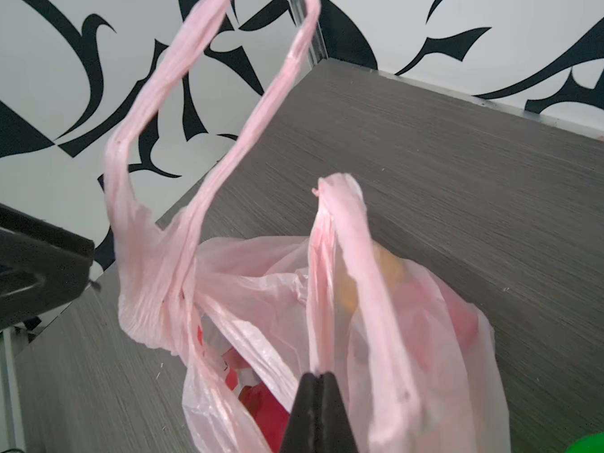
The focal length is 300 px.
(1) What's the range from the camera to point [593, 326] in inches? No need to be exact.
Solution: roughly 10 inches
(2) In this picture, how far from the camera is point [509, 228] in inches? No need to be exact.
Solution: roughly 13 inches
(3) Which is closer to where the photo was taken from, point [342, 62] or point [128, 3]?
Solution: point [128, 3]
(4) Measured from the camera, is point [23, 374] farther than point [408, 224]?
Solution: yep
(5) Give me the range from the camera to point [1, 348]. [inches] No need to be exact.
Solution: roughly 20 inches
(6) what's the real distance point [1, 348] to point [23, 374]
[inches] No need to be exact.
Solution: roughly 3 inches
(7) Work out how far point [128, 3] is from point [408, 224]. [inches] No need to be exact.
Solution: roughly 18 inches
